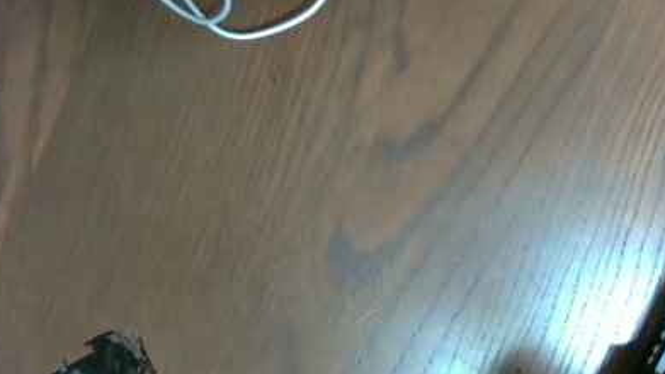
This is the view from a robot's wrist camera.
distance from camera to the point at (x=152, y=284) (centimetres): 36.0
distance from camera to the point at (x=407, y=269) (centimetres): 33.8
distance from camera to the point at (x=291, y=128) (centimetres): 33.9
distance from camera to the point at (x=579, y=147) (centimetres): 31.7
distance from camera to the point at (x=94, y=318) (centimetres): 36.8
distance from camera to the point at (x=238, y=179) (centimetres): 34.6
